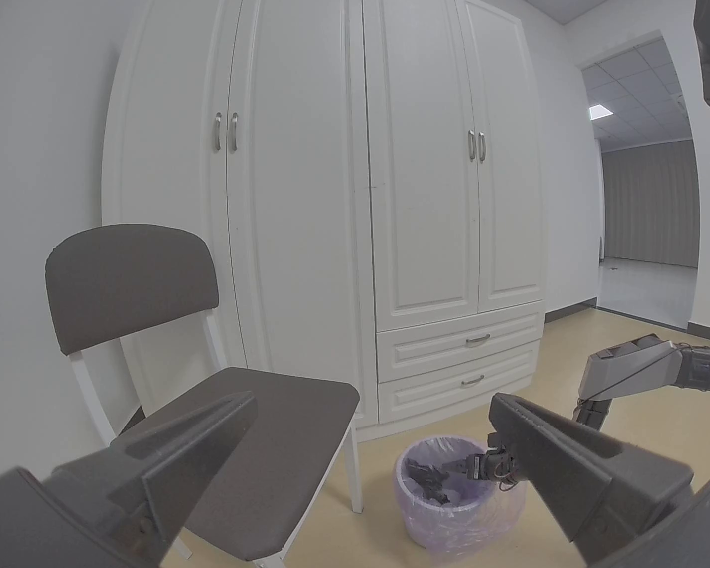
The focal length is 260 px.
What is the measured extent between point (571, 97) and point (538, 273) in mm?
2011

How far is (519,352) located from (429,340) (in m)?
0.49

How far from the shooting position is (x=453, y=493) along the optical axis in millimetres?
518

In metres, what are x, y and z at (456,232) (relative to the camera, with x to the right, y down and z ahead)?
(0.338, -0.171, 0.811)

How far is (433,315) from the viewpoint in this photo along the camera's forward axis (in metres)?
0.84

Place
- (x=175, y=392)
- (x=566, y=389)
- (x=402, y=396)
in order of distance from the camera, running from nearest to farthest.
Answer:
(x=175, y=392), (x=402, y=396), (x=566, y=389)

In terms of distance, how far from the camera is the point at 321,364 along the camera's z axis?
782 millimetres

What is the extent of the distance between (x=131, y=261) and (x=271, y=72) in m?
0.62

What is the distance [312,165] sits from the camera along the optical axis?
0.67m

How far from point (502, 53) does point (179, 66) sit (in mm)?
1185

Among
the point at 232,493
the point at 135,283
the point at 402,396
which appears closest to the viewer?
the point at 232,493

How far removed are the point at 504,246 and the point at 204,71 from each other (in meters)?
1.15

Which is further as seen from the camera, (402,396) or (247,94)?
(402,396)

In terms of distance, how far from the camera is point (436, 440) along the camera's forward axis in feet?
1.93

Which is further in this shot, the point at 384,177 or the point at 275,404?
the point at 384,177

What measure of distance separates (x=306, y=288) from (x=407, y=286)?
0.31m

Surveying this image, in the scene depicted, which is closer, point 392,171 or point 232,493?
point 232,493

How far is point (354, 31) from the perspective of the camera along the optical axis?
60.4cm

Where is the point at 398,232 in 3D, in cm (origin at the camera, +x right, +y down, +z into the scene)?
(13.0, -15.6, 76.3)

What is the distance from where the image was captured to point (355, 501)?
0.58m

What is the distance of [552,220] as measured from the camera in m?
1.59

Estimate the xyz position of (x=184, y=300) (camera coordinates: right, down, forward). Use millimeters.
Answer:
(-381, 39, 519)

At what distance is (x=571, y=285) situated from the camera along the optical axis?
177.4cm
